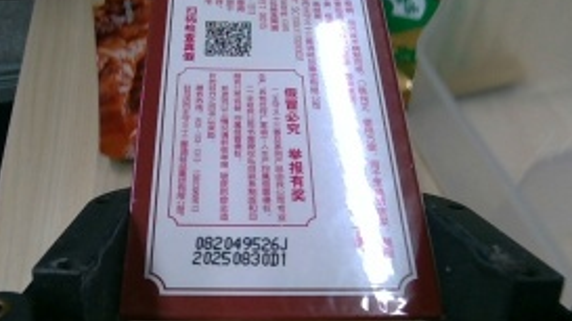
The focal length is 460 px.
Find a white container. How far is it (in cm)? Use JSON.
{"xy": [541, 110], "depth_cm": 23.6}
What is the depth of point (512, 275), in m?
0.064
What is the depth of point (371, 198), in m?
0.086
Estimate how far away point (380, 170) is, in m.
0.089
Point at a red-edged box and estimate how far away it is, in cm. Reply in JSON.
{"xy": [279, 246], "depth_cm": 8.2}
